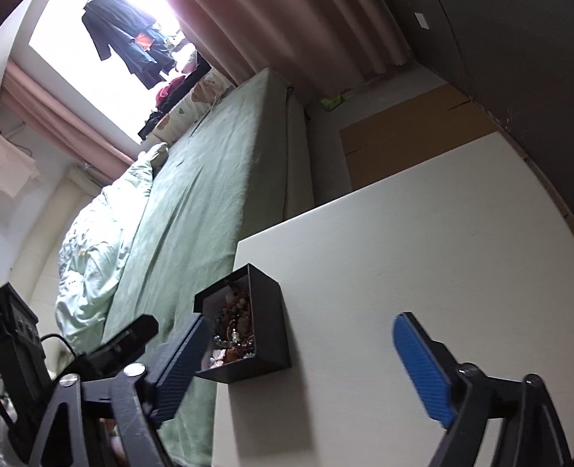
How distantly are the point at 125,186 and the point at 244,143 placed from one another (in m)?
1.04

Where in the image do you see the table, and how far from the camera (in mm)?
[444,252], 223 mm

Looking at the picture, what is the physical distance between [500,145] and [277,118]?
88.1 cm

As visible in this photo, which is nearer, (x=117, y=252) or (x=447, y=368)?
(x=447, y=368)

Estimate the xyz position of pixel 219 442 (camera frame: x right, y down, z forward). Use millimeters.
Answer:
(-90, 261, 242)

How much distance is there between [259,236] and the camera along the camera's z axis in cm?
42.4

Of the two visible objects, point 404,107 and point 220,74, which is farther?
point 220,74

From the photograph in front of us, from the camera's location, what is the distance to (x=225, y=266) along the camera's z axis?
0.45 metres

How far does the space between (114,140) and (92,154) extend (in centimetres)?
23.9

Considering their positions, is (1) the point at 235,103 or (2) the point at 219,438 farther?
(1) the point at 235,103

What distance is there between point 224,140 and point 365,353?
87.0cm

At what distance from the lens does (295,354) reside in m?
0.27

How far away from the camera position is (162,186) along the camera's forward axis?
1191mm

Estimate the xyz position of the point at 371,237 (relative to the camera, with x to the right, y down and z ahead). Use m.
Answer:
(0.097, 0.004, 0.290)

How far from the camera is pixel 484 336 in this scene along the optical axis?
157 mm

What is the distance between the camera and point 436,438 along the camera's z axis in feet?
0.44

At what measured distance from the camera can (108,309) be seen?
2.713ft

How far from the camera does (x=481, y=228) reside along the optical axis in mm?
206
